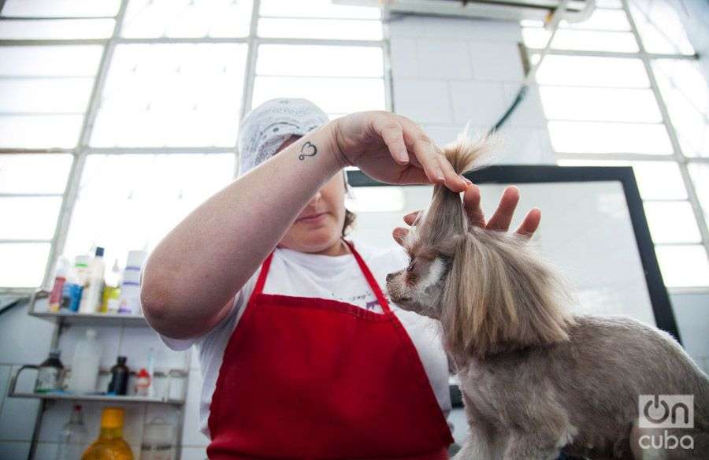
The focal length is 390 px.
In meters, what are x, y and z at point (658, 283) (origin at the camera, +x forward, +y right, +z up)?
(1.43, 1.11, -0.19)

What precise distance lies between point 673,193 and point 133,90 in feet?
11.4

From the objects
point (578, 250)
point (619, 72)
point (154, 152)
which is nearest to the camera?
point (578, 250)

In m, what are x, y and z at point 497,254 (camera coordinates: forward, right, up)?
(0.46, 0.17, -0.03)

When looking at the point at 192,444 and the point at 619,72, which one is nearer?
the point at 192,444

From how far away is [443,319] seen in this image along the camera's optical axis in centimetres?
48

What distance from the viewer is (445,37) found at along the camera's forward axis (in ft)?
8.66

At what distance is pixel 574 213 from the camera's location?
5.58 ft

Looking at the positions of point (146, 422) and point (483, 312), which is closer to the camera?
point (483, 312)

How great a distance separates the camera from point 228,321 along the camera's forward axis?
0.83 meters

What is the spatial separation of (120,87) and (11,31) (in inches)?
39.3

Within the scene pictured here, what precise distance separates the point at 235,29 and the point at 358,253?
7.92 feet

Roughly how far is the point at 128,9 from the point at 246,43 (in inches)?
38.5

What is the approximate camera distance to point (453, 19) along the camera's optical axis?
2.72m

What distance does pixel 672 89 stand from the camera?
109 inches

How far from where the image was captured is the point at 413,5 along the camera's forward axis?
8.38 ft

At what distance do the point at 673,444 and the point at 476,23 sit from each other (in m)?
2.87

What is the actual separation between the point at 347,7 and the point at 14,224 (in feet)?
8.36

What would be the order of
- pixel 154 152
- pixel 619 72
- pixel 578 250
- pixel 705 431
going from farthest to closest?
pixel 619 72 → pixel 154 152 → pixel 578 250 → pixel 705 431

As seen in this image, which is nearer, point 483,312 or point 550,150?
point 483,312

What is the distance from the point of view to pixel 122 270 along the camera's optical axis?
194cm

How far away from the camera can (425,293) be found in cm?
49

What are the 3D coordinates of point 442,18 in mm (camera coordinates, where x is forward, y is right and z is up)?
(2701, 603, 1451)
